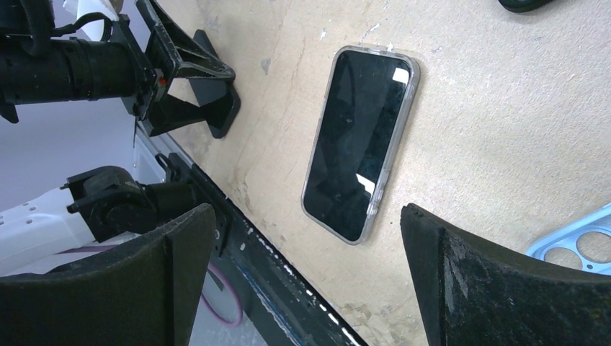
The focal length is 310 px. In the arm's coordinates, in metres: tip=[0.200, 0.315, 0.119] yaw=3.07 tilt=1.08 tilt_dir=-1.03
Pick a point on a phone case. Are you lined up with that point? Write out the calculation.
Phone case: pixel (378, 52)
Spot straight below the gripper: (419, 189)
Gap right in the image ≈ -0.027 m
Gap up in the image ≈ 0.098 m
Image right, in the arm's axes = (cos(yaw), sin(yaw)) = (cos(3.07), sin(3.07)) = (-0.997, 0.072)
Image up, in the arm's axes = (-sin(yaw), cos(yaw)) = (-0.072, -0.997)
Move = gap right · image right + gap up · image up = -0.027 · (-0.997, 0.072) + 0.098 · (-0.072, -0.997) = (0.020, -0.100) m
Target = tip + move = (0.200, 0.315) + (0.020, -0.100) = (0.220, 0.215) m
Length of the move = √(0.020² + (-0.100)²) = 0.102 m
Lined up (within 0.02 m)? 0.102 ≥ 0.02, so no
